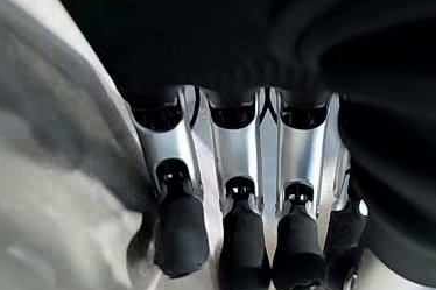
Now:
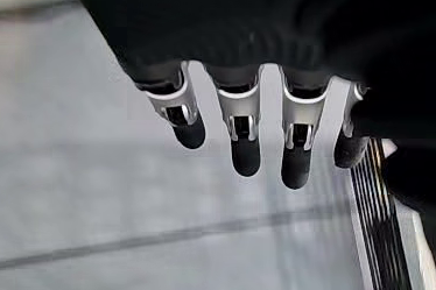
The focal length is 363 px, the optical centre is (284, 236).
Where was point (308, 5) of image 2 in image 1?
on the gripper
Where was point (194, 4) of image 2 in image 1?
on the gripper
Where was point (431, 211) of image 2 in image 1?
on the gripper
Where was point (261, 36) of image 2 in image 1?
on the gripper
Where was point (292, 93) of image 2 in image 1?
on the gripper
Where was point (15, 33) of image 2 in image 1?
out of view
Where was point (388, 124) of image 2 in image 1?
on the gripper
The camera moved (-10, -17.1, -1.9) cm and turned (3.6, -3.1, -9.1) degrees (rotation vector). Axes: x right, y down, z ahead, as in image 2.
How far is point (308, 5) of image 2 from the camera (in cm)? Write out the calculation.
Same point in image 1: it moves with the camera, so can't triangulate
Estimated depth: about 6.0 cm
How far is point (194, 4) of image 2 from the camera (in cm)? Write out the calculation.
Same point in image 1: it moves with the camera, so can't triangulate
Estimated depth: about 6.5 cm
